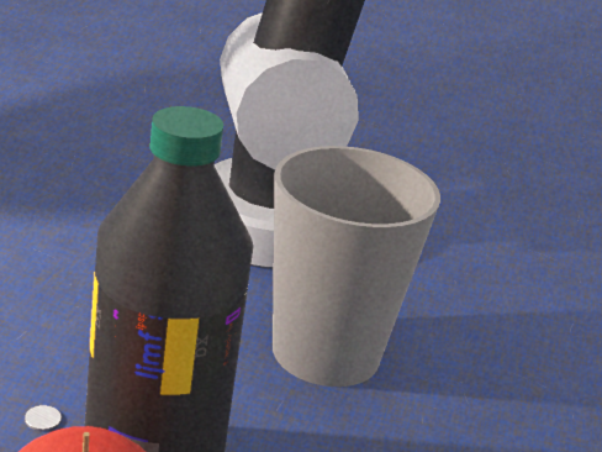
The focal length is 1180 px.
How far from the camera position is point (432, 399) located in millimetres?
665

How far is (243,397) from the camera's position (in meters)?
0.642

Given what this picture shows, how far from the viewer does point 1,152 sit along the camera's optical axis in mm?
843

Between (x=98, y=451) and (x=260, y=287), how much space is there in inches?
10.51

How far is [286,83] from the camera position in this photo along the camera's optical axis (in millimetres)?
698

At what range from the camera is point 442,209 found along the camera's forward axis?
2.830ft

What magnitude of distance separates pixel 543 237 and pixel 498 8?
50.0 centimetres

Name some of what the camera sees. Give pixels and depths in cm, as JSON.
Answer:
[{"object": "cup", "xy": [343, 261], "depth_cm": 60.9}, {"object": "bottle", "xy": [172, 306], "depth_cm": 49.6}, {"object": "coin", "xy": [42, 418], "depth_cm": 60.0}]

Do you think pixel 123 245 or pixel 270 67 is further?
pixel 270 67

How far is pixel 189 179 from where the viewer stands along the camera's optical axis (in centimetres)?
49.0

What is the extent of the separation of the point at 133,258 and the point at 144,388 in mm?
63

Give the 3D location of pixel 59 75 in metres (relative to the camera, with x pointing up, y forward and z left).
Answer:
(0.125, 0.972, 0.201)

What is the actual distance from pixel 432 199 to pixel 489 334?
131 mm

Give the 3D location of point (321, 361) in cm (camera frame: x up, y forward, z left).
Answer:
(-7.4, 65.1, -1.1)

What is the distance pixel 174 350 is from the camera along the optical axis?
1.666 ft

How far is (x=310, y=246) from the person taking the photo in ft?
2.005
